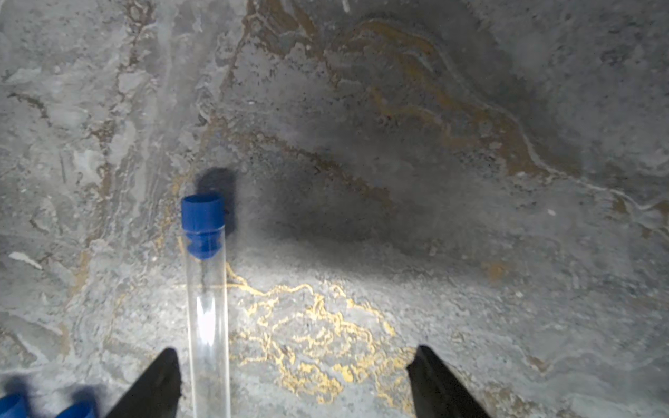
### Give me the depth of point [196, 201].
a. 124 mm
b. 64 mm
a

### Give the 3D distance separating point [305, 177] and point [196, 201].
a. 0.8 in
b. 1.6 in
b

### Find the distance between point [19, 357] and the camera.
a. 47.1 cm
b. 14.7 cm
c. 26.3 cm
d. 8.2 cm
b

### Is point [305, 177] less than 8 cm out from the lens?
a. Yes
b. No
b

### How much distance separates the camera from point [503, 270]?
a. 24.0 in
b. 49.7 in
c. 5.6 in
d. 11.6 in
c

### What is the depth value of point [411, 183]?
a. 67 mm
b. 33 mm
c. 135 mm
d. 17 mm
c

